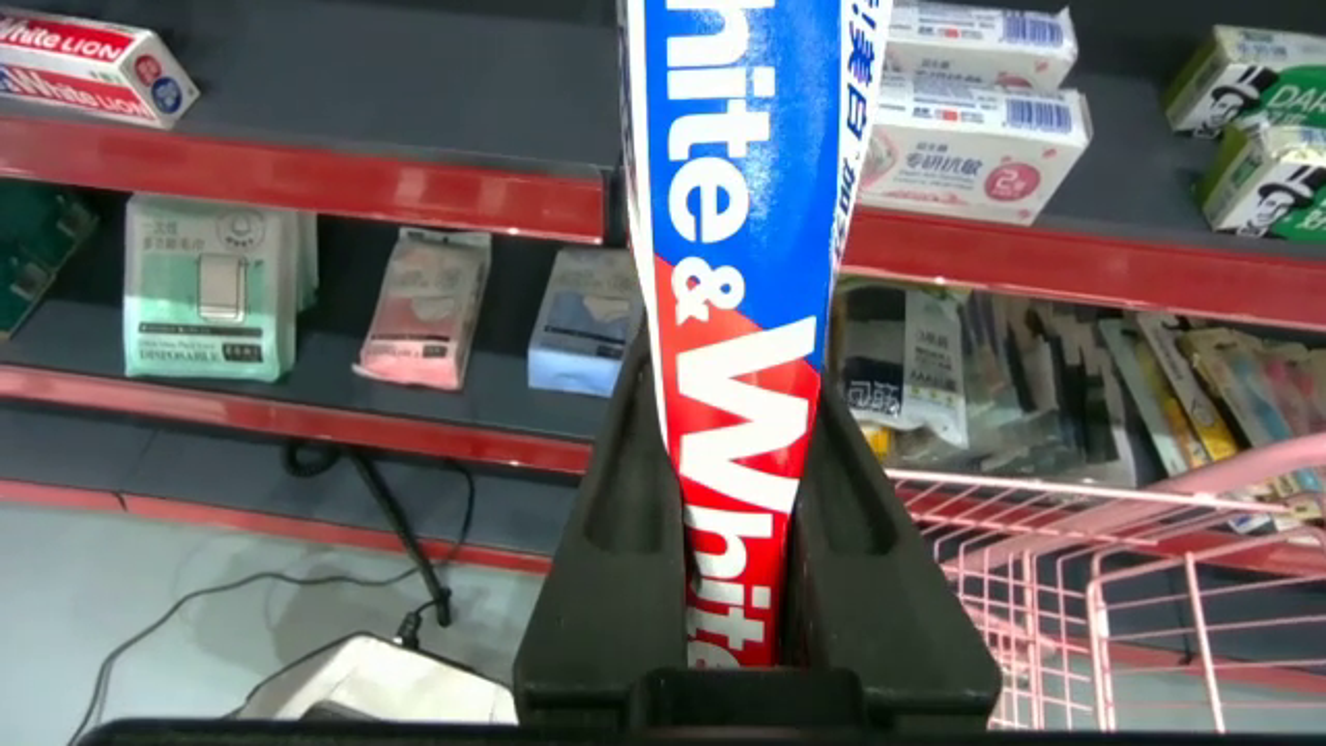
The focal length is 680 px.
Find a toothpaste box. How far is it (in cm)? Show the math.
Position in the image: (978, 146)
Endpoints: (971, 215), (982, 87)
Size in pixels = sqrt((982 - 971)^2 + (215 - 87)^2) = 128 px
Actual size ≈ 6.2 cm
Depth = focal length * actual size / size in pixels = 680 * 6.2 / 128 = 32.9 cm
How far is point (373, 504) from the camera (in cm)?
109.1
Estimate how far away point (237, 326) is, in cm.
73.0
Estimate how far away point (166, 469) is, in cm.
113.2
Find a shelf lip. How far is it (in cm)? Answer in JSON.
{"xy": [85, 154], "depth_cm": 40.2}
